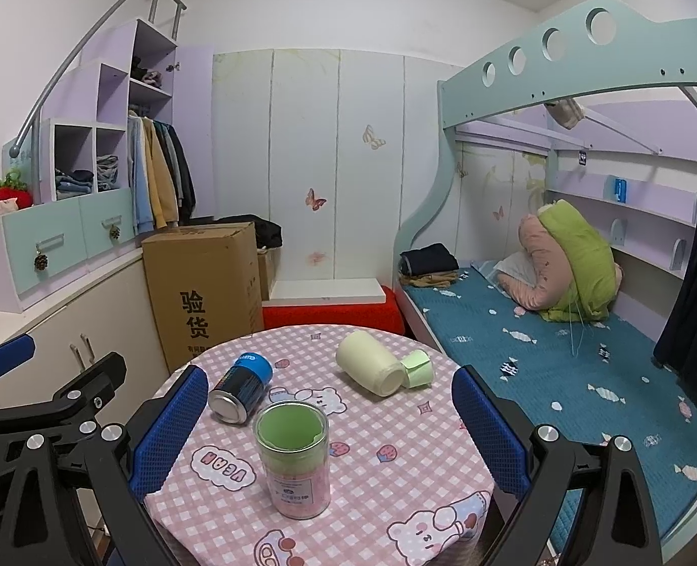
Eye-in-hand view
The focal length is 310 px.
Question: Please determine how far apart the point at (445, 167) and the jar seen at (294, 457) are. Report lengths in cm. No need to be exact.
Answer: around 189 cm

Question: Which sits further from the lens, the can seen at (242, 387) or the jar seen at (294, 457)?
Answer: the can

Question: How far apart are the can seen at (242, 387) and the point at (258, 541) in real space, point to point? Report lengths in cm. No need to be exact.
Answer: around 23 cm

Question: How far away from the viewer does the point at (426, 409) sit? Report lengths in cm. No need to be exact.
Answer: around 45 cm

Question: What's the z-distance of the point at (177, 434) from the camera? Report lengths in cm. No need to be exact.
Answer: around 8 cm

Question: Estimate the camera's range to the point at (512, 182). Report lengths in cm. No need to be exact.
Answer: around 186 cm

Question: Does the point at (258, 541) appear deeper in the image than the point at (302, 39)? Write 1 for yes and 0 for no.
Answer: 0

